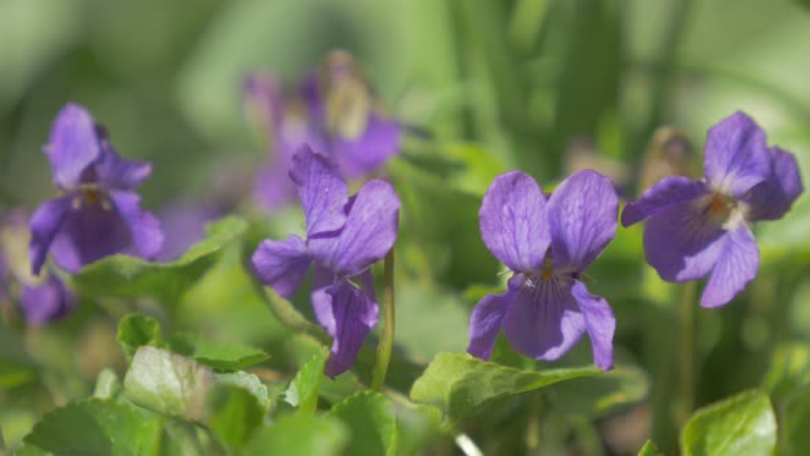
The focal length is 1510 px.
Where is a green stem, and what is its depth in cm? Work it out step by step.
Location: (687, 353)
Endpoints: (681, 425), (689, 282)
Size in pixels = √((689 − 681)² + (425 − 282)²) = 143 px
Real size ≈ 1.6 cm
Distance from the camera = focal length × real size / size in pixels = 1510 × 1.6 / 143 = 16.9 cm
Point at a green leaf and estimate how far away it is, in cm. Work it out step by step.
Location: (479, 382)
Endpoints: (411, 389), (600, 371)
Size in pixels = √((600 − 411)² + (389 − 371)²) = 190 px
Real size ≈ 1.8 cm
Distance from the camera = focal length × real size / size in pixels = 1510 × 1.8 / 190 = 14.3 cm
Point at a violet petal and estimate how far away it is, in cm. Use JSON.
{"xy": [581, 219], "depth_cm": 14.3}
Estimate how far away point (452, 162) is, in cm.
20.3
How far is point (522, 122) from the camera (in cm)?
23.5
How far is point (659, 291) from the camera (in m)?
0.186
